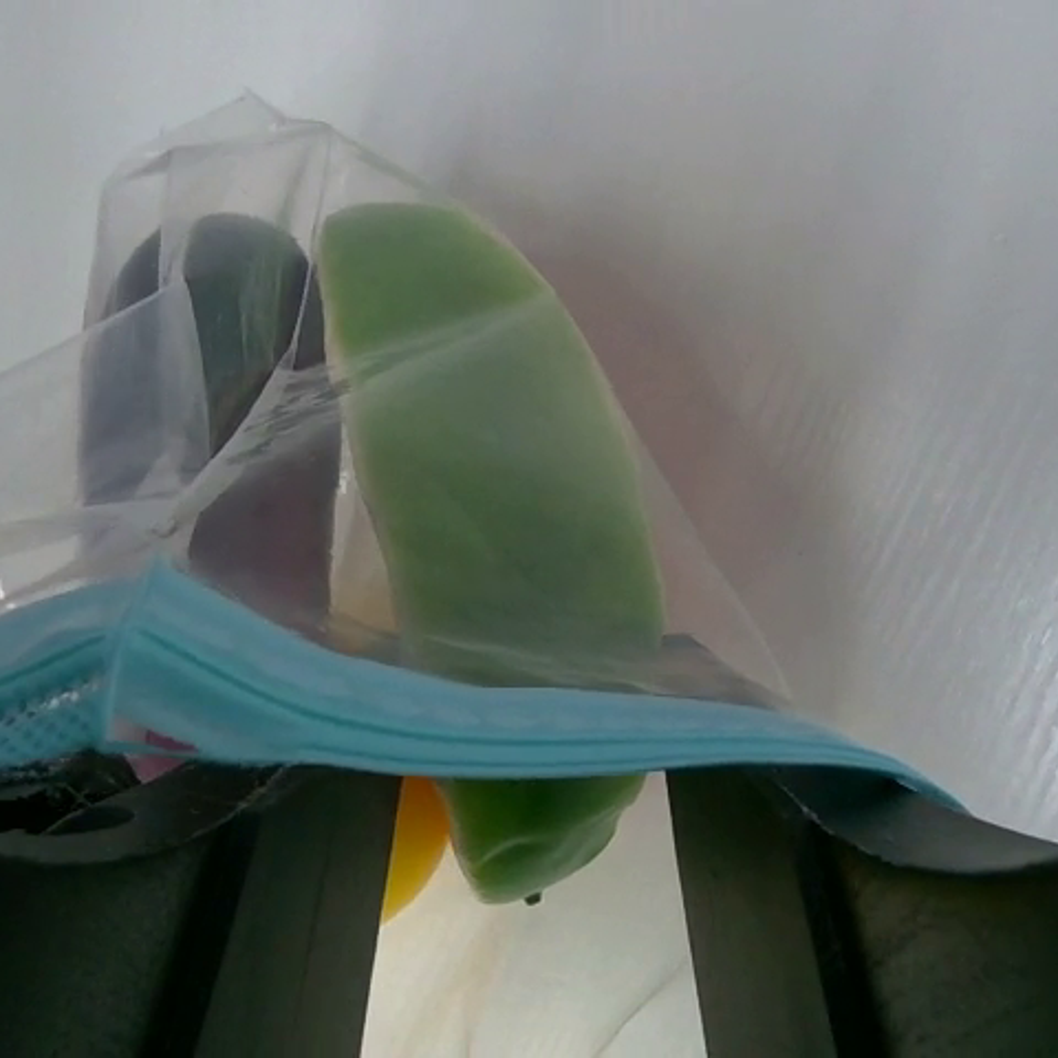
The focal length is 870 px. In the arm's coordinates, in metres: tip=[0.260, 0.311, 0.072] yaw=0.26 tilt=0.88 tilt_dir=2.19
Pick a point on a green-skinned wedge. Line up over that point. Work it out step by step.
Green-skinned wedge: pixel (483, 428)
Where the gripper would land: (633, 607)
Error right in the picture ≈ -0.001 m
Error up in the picture ≈ 0.038 m
Picture right, in the arm's axes = (cos(yaw), sin(yaw)) = (cos(0.26), sin(0.26)) = (0.966, 0.257)
Picture up, in the arm's axes = (-sin(yaw), cos(yaw)) = (-0.257, 0.966)
Move = error right × picture right + error up × picture up = -0.001 × (0.966, 0.257) + 0.038 × (-0.257, 0.966) = (-0.011, 0.036) m
Goal = tip + move = (0.260, 0.311) + (-0.011, 0.036) = (0.249, 0.347) m
Length of the move = √((-0.011)² + 0.036²) = 0.038 m
Lined up already (within 0.02 m)? 0.038 ≥ 0.02, so no
